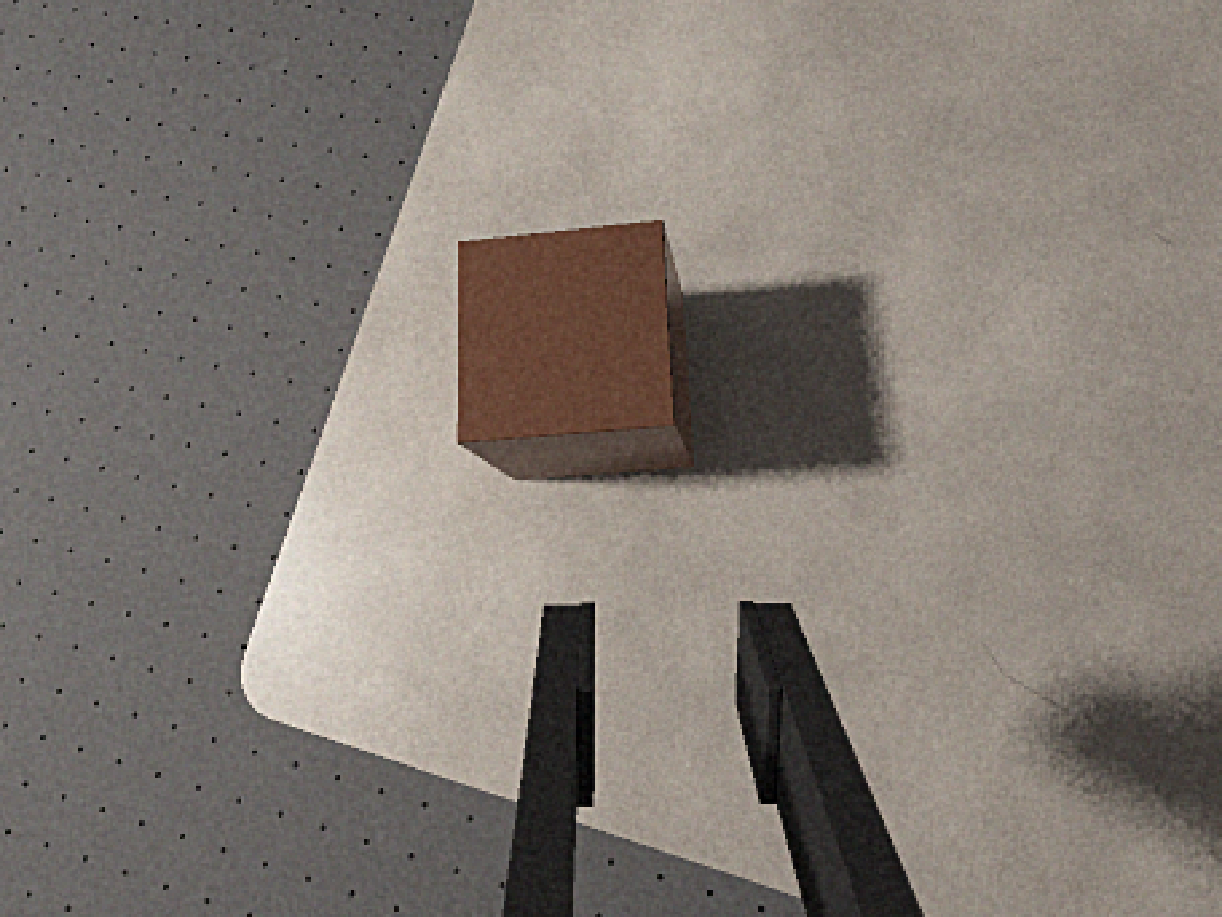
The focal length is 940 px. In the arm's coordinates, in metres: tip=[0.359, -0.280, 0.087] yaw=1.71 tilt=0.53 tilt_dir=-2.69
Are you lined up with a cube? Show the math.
Cube: at (574, 352)
Going straight down, the gripper lands at: (705, 650)
Gap right in the picture ~ -0.023 m
Gap up in the picture ~ 0.062 m
Picture right, in the arm's axes = (cos(yaw), sin(yaw)) = (cos(1.71), sin(1.71)) = (-0.139, 0.990)
Picture up, in the arm's axes = (-sin(yaw), cos(yaw)) = (-0.990, -0.139)
Move = gap right * picture right + gap up * picture up = -0.023 * (-0.139, 0.990) + 0.062 * (-0.990, -0.139) = (-0.058, -0.031) m
Target = tip + move = (0.359, -0.280) + (-0.058, -0.031) = (0.301, -0.311) m
Distance to move = sqrt((-0.058)**2 + (-0.031)**2) = 0.066 m
Lined up (within 0.02 m)? 0.066 >= 0.02, so no
